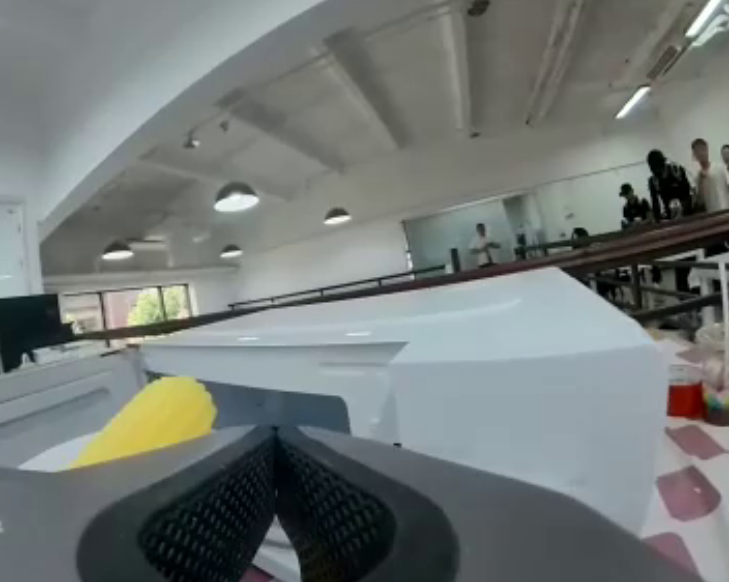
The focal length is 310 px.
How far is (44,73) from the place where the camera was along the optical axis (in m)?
1.43

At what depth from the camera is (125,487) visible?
0.176ft

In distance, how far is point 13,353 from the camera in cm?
82.6

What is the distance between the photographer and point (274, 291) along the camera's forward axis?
4696 millimetres

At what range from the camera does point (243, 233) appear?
4666 millimetres

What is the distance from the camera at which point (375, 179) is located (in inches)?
193.96

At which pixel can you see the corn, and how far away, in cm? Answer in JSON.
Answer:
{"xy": [150, 417], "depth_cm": 13.2}

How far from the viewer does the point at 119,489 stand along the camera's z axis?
0.171 feet

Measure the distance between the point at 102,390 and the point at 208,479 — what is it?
31.4 centimetres

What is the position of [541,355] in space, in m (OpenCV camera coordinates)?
(0.059, 0.021, 0.103)

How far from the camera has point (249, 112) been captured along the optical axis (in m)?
3.12

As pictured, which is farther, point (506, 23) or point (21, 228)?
point (506, 23)

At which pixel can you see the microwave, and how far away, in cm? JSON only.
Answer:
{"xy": [485, 363], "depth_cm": 11.2}

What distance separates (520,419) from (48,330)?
1816 millimetres

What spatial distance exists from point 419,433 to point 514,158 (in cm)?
567.9

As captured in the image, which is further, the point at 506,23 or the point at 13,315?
the point at 506,23

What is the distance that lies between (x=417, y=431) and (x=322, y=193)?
5033 millimetres

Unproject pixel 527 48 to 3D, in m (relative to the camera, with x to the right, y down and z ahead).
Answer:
(2.159, -2.835, 3.193)
